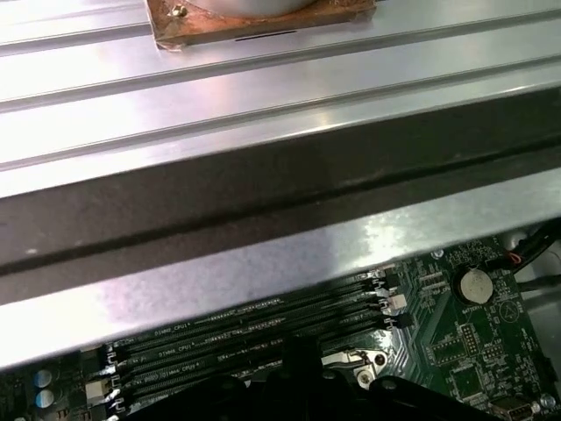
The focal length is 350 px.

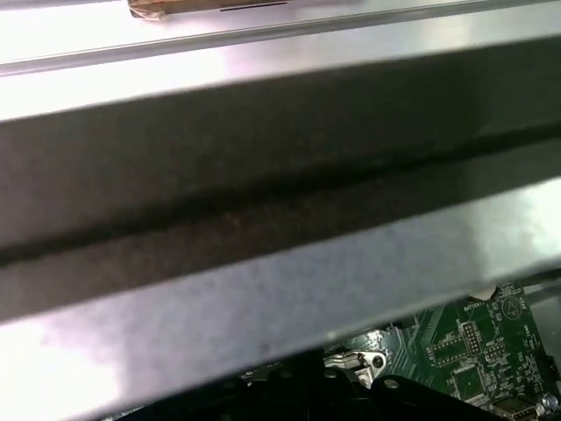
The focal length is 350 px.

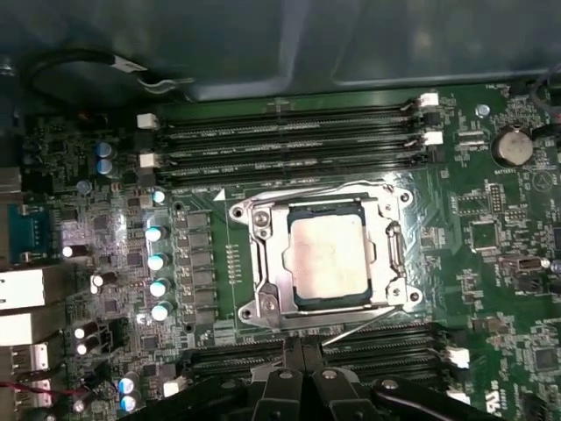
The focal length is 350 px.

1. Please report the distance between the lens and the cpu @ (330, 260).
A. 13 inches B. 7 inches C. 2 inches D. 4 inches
B
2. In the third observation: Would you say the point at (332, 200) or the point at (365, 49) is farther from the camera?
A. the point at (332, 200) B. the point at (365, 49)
A
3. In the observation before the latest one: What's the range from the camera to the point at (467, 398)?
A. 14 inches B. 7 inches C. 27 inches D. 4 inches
B
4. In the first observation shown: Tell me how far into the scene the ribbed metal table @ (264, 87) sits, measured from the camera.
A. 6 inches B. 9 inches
B
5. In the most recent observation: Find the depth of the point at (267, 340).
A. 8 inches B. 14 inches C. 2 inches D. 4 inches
A
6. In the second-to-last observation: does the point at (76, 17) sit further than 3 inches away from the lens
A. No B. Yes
B
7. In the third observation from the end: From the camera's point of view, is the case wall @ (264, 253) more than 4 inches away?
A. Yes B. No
B
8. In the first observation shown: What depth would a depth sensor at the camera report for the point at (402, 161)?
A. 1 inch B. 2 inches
B
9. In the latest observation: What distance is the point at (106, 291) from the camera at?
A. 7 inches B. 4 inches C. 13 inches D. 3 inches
A
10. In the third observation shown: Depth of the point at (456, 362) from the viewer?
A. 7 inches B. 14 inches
A
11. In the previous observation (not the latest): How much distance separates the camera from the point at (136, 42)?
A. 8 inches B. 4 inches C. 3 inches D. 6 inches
A
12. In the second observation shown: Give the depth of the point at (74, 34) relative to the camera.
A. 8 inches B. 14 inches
A
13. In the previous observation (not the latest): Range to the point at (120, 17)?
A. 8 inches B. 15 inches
A
